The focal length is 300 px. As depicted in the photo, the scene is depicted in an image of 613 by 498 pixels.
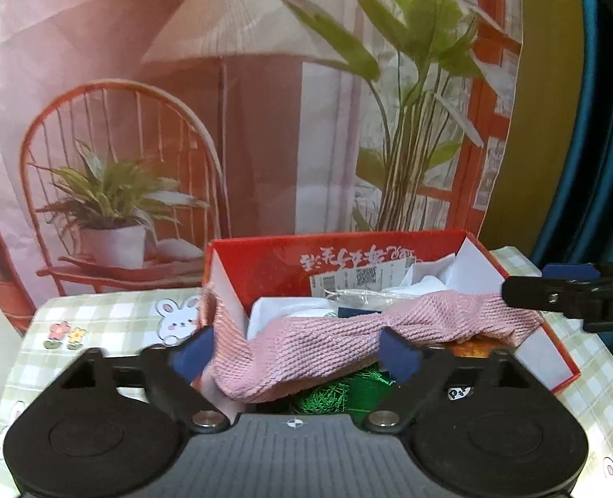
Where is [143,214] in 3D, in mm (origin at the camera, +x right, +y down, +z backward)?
(-266, -58, -439)

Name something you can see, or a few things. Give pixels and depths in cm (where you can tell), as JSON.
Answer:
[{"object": "printed backdrop", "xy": [181, 129], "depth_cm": 37.8}, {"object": "red box", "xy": [269, 265], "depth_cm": 31.4}, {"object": "labelled packet", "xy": [353, 277], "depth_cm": 33.9}, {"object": "pink knitted cloth", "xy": [301, 349]}]

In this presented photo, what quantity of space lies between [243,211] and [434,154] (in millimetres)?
328

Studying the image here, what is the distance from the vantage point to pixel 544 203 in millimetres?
566

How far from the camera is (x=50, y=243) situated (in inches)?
16.97

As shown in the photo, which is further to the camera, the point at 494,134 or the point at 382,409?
the point at 494,134

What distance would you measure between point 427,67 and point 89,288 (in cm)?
73.8

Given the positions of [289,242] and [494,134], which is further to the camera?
[494,134]

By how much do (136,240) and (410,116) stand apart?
0.49 m

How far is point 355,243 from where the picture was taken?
1.040 ft

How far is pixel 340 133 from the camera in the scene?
0.42 meters

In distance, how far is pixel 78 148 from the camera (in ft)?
1.16

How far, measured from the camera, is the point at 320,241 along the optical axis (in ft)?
1.01

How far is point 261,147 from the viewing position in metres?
0.41

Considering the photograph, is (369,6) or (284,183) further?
(284,183)

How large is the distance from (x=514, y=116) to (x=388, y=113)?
0.929ft

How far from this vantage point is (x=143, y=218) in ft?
1.45

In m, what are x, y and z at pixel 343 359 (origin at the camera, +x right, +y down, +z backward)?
(0.025, 0.072, -0.187)
